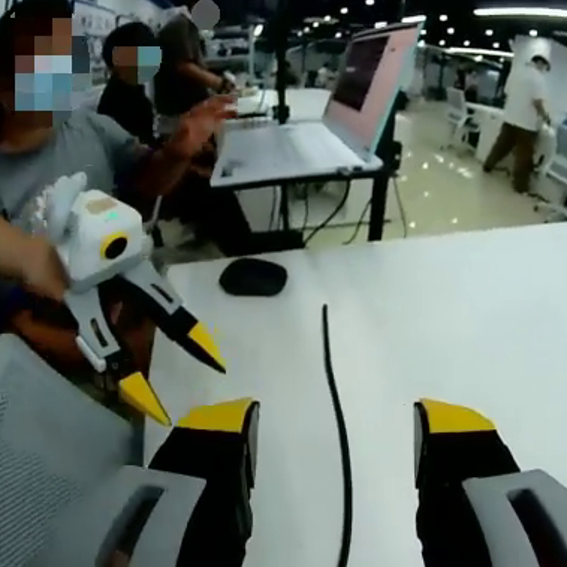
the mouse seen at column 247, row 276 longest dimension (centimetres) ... 9.9
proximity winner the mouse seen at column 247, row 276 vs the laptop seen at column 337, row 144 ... mouse
